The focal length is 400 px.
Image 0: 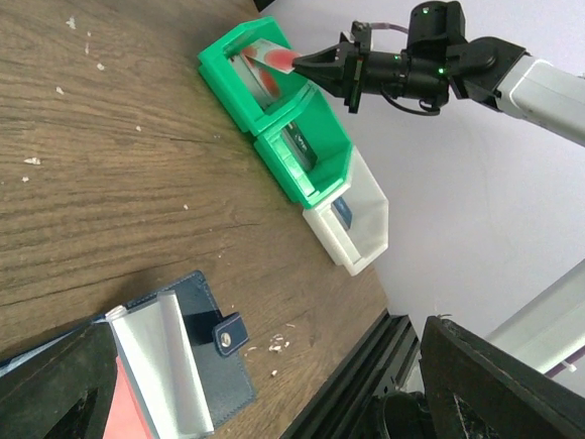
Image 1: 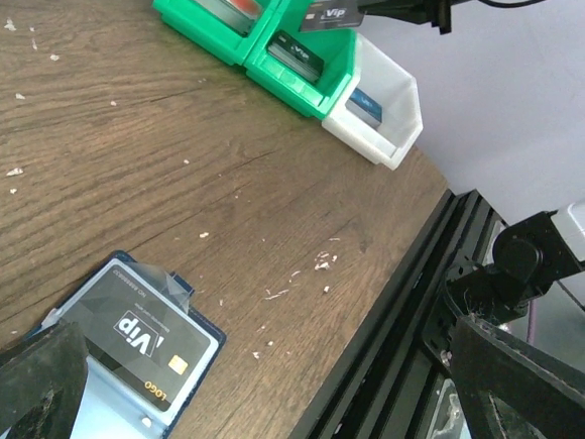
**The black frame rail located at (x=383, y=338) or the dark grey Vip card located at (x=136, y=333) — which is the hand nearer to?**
The dark grey Vip card.

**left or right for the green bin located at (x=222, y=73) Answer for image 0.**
Left.

